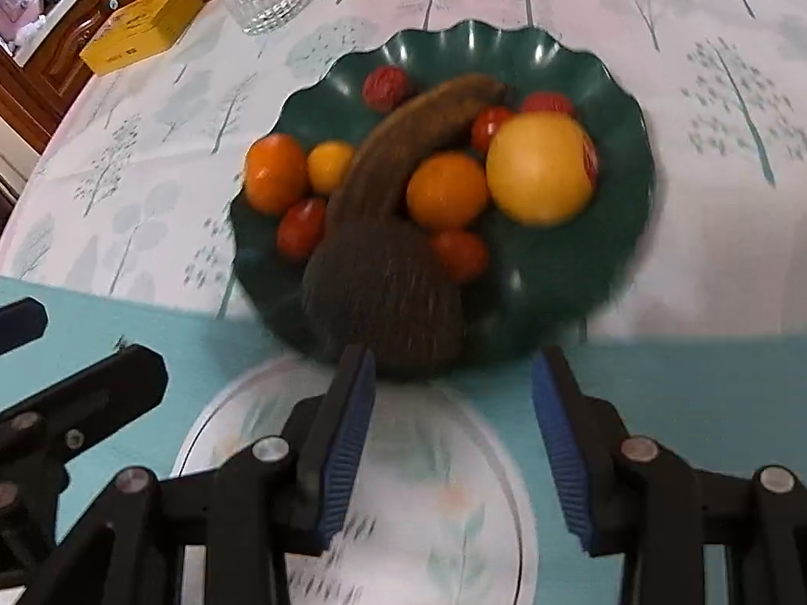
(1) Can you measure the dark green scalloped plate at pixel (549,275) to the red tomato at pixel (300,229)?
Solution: 130 millimeters.
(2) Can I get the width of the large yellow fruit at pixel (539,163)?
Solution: 52 millimeters.
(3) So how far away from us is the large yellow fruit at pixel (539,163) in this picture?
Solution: 209 millimeters.
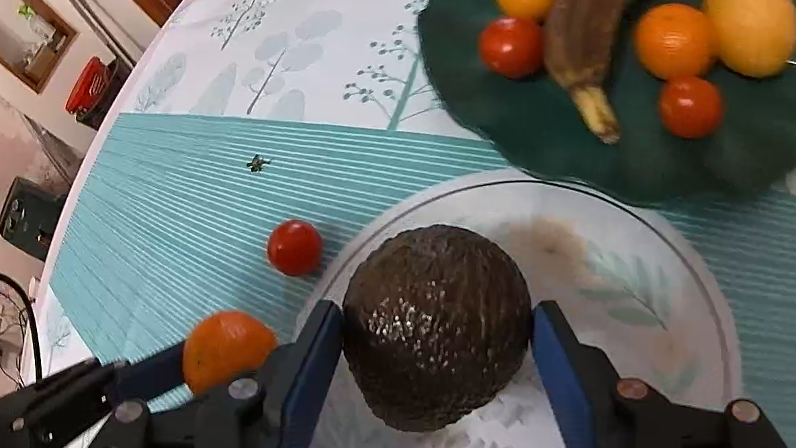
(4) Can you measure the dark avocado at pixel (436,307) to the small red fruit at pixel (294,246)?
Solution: 105 millimeters.
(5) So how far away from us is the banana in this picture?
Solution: 167 millimeters.
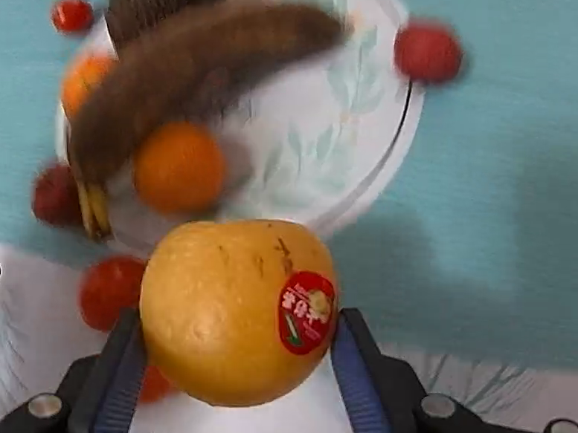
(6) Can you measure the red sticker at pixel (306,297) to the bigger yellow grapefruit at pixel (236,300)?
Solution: 17 millimeters.
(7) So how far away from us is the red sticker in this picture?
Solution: 103 millimeters.
